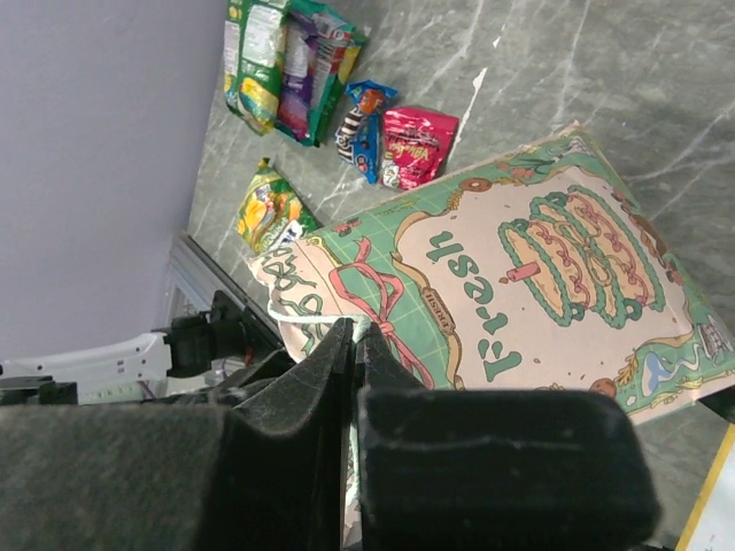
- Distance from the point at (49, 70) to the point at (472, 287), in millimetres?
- approx. 723 mm
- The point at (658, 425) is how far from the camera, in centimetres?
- approx. 36.9 cm
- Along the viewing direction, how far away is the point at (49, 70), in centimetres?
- approx. 63.9 cm
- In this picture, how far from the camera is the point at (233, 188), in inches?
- approx. 30.1 in
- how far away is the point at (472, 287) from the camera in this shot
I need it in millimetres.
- approx. 226 mm
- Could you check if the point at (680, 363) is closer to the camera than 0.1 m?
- no
